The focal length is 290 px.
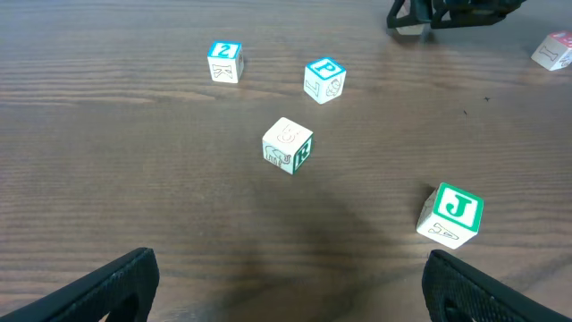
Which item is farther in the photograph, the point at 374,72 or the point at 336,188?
the point at 374,72

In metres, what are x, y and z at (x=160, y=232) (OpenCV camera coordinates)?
(-0.094, 0.052, 0.212)

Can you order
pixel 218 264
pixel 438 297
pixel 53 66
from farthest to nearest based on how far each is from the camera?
pixel 53 66 → pixel 218 264 → pixel 438 297

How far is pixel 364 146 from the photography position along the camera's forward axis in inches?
10.45

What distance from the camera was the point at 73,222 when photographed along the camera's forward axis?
0.704 feet

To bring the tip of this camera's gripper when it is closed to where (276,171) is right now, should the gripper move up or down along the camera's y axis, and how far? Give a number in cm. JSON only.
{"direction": "up", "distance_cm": 2.5}

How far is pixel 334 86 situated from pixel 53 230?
0.262m

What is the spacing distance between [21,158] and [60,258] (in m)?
0.111

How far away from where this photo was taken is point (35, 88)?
0.983 feet

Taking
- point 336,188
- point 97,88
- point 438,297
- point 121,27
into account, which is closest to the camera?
point 438,297

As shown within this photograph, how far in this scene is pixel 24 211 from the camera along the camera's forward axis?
219mm

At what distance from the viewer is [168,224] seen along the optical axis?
216 millimetres

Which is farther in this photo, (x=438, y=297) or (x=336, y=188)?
(x=336, y=188)

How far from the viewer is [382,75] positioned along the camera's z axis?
32.8 centimetres

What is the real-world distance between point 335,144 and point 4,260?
0.261m

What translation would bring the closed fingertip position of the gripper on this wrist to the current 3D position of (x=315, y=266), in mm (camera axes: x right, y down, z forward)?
(20, 39, 105)

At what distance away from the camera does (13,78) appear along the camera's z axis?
1.012 ft

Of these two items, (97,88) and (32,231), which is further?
(97,88)

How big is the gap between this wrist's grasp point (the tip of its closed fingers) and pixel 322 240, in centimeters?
12.2

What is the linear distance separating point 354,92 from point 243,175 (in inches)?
5.99

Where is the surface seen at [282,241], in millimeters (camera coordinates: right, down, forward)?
(-4, 58, 210)

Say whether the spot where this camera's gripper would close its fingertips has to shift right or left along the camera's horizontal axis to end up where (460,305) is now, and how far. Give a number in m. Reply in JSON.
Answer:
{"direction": "right", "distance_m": 0.046}

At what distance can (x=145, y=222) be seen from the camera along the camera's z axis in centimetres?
21.6

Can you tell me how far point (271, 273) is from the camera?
197 millimetres

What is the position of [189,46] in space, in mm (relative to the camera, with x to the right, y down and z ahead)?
(-121, -140, 351)

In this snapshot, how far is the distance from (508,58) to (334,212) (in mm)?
317

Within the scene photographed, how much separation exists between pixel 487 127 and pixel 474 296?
0.271m
